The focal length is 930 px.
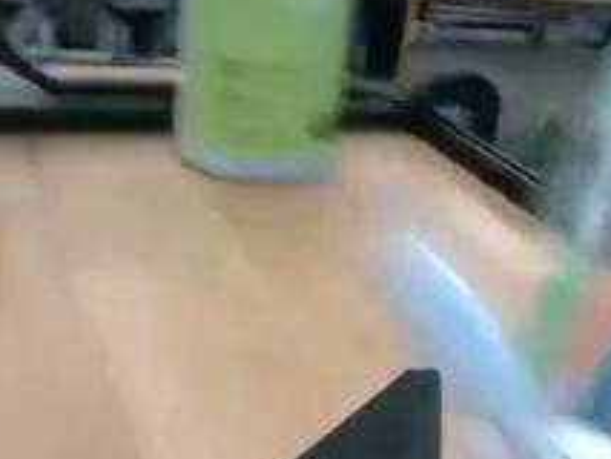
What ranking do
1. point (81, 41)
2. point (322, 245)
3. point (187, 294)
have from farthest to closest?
point (81, 41) > point (322, 245) > point (187, 294)

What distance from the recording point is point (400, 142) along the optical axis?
747 millimetres

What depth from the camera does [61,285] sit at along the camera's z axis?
46.9cm

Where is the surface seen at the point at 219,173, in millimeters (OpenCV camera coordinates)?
(-53, -36, 622)

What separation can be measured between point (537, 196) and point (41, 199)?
0.314m

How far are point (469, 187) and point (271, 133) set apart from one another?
15.1cm

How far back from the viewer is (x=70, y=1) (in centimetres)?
222.6

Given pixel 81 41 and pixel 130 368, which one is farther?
pixel 81 41

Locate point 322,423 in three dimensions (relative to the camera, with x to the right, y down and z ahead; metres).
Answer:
(0.008, 0.078, 0.377)

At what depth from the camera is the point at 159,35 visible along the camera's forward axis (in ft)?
7.506

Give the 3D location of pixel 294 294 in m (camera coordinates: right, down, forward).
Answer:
(-0.004, 0.033, 0.481)

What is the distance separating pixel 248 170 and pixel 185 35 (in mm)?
96

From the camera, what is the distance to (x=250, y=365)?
0.413 m

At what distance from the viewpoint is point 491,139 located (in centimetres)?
77.8

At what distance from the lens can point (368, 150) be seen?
0.713 metres

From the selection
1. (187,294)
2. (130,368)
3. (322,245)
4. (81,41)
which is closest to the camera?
(130,368)

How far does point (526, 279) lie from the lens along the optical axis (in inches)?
20.56

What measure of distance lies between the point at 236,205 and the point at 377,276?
0.388 feet

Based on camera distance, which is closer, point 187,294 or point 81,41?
point 187,294

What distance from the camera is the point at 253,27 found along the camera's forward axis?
584 mm

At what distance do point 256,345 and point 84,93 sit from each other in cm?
33.4

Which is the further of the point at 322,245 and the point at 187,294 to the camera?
the point at 322,245

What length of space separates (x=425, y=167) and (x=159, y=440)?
38.3 centimetres
